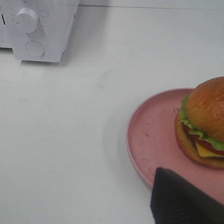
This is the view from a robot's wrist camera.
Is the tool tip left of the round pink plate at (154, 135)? Yep
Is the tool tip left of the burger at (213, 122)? Yep
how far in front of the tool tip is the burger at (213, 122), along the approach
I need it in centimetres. It's 18.7 cm.
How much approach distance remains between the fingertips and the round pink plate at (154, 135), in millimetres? Around 272 mm forward.
